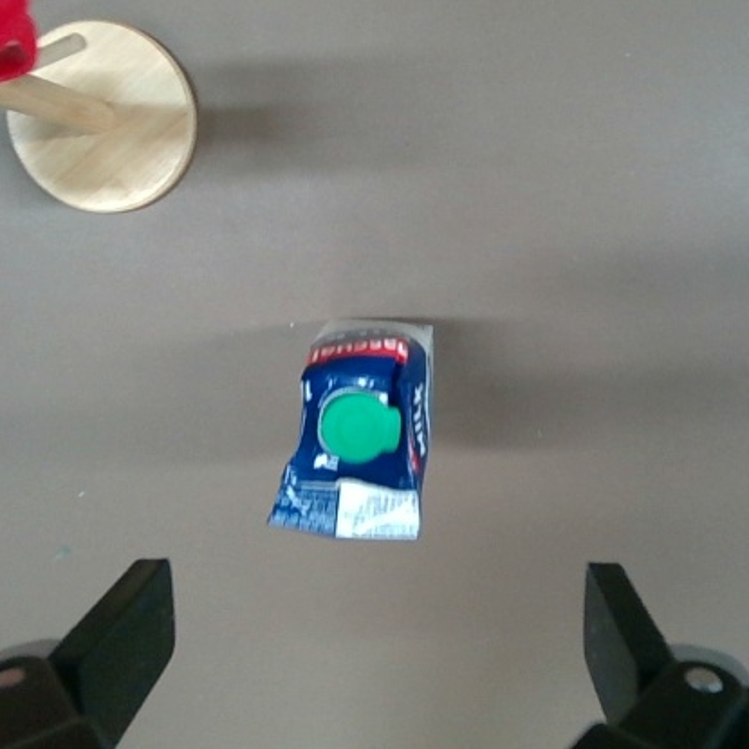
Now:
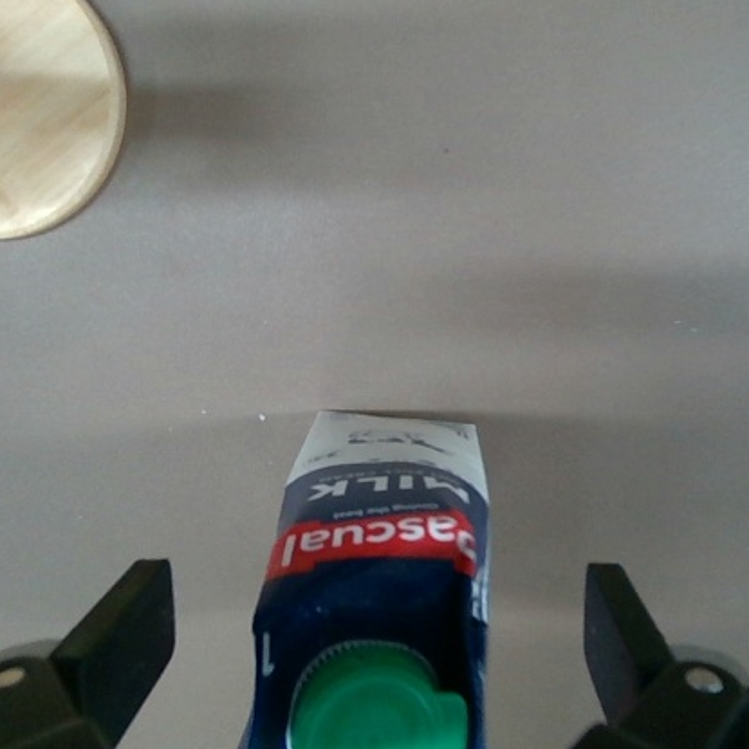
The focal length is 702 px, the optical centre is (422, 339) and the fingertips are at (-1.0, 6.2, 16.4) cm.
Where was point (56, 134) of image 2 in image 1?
[154, 142]
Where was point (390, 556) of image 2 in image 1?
[365, 355]
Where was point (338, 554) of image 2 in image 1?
[339, 355]
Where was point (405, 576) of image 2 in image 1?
[372, 365]
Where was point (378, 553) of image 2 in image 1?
[359, 354]
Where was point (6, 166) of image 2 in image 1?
[122, 164]
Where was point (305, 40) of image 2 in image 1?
[313, 75]
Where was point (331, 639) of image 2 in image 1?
[337, 388]
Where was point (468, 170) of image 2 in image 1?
[422, 157]
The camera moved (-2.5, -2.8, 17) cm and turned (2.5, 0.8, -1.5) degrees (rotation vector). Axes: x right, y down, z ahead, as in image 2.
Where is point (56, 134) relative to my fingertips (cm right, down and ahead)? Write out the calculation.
Match in image 1: (154, 142)
Lens distortion: small
Corrected for the turn = (154, 142) rotated by (-2.5, -0.8, 1.5) degrees = (151, 167)
Disparity in x = 151 - 56 = 95 px
Pixels from centre = 151 - 422 = -271 px
Depth = (focal length · move right - pixels from centre · move ahead) / disparity = (702 · (-2.5) - (-271) · 17) / 95 = (-1755 - (-4607)) / 95 = 2852 / 95 = 30.0 cm
Right of the camera ≈ -15.8 cm
Down from the camera ≈ -8.9 cm
From the fingertips = (right, down, depth) - fingertips = (-15.8, -8.9, 30.0) - (-1.0, 6.2, 16.4) = (-14.8, -15.1, 13.6) cm
Between the fingers? no
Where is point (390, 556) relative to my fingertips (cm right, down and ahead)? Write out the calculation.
Match in image 1: (365, 355)
Lens distortion: small
Corrected for the turn = (365, 355) rotated by (-2.5, -0.8, 1.5) degrees = (354, 384)
Disparity in y = 384 - 556 = -172 px
Pixels from centre = 384 - 339 = 45 px
Depth = (focal length · move down - pixels from centre · move ahead) / disparity = (702 · (-2.8) - 45 · 17) / (-172) = (-1965.6 - 765) / (-172) = -2730.6 / (-172) = 15.9 cm
Right of the camera = (x - centre x) · depth / focal length = (390 - 422) · 15.9 / 702 = -0.7 cm
Down from the camera = (y - centre y) · depth / focal length = (556 - 339) · 15.9 / 702 = 4.9 cm
From the fingertips = (right, down, depth) - fingertips = (-0.7, 4.9, 15.9) - (-1.0, 6.2, 16.4) = (0.3, -1.3, -0.5) cm
Between the fingers? maybe
